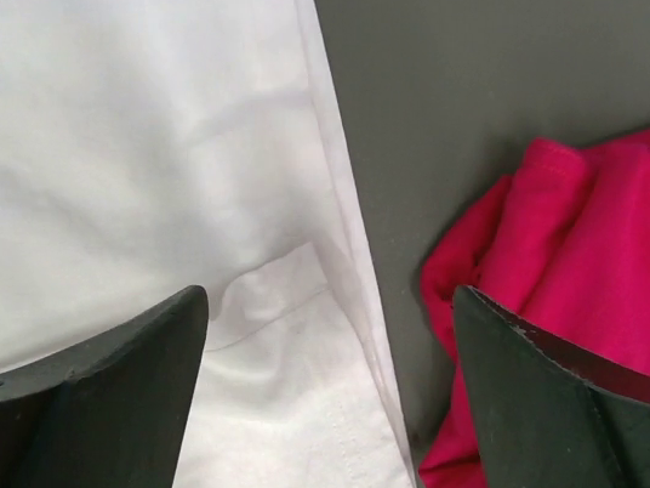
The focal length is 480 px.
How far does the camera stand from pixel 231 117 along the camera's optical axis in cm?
20.2

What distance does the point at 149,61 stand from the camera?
19.5 cm

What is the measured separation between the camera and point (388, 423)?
22.6 centimetres

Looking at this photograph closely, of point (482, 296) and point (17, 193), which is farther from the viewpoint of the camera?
point (17, 193)

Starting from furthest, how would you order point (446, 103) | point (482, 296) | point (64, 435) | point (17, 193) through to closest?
1. point (446, 103)
2. point (17, 193)
3. point (482, 296)
4. point (64, 435)

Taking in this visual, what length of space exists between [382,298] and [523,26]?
0.471ft

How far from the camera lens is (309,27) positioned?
0.203m

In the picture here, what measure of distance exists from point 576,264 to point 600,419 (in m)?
0.132

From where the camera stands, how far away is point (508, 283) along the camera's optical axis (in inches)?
7.72

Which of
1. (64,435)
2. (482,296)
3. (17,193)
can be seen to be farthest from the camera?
(17,193)

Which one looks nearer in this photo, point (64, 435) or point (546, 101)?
point (64, 435)

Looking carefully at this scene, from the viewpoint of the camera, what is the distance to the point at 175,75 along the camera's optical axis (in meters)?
0.197

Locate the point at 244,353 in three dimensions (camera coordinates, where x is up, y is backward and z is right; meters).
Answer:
(-0.049, -0.215, -0.036)

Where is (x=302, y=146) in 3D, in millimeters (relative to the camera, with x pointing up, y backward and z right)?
(43, -208, -10)

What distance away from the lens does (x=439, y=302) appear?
0.695ft

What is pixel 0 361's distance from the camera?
201mm

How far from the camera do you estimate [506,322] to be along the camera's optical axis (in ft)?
0.358

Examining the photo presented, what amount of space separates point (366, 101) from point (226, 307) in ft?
0.363

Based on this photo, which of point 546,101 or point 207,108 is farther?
point 546,101

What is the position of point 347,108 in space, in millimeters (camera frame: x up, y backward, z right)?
(60, -210, 10)

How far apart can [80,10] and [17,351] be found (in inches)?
5.58

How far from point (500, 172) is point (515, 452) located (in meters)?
0.153

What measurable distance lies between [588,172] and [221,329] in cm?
16.8
